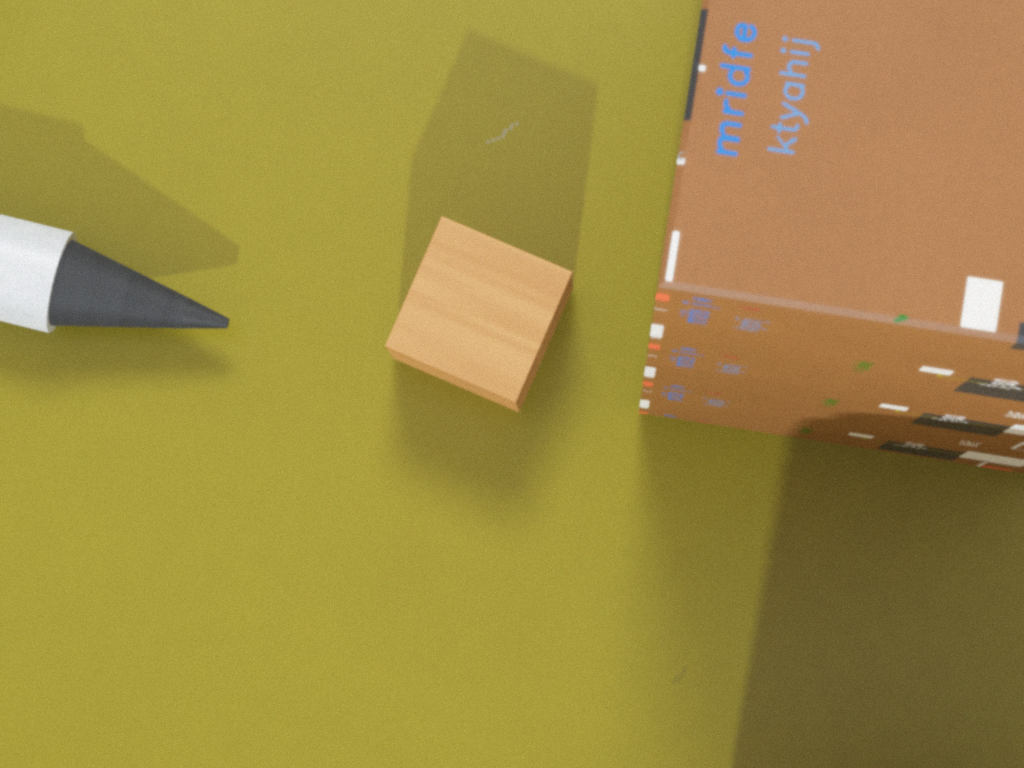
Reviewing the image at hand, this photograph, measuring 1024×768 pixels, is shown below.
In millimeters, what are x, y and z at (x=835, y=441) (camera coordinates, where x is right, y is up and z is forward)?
(55, -10, 574)

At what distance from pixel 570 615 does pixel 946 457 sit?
69mm

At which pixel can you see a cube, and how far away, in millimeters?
(480, 314), 560 millimeters

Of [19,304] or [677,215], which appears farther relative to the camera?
[19,304]

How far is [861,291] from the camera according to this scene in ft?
1.255

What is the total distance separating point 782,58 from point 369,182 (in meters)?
0.208

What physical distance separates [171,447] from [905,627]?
0.129 meters

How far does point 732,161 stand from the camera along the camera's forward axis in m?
0.384

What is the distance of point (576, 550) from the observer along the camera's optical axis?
0.580m

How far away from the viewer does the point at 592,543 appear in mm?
580

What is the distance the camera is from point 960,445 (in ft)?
1.772

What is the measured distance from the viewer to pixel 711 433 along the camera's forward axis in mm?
581

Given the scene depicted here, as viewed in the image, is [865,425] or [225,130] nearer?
[865,425]

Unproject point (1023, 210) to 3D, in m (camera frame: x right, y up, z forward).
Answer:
(0.058, 0.020, 0.383)

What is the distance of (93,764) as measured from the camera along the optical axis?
1.900ft

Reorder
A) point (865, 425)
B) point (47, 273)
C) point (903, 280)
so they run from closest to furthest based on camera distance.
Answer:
point (903, 280) → point (865, 425) → point (47, 273)

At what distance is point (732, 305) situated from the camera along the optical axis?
15.38 inches

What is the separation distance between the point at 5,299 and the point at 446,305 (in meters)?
0.075
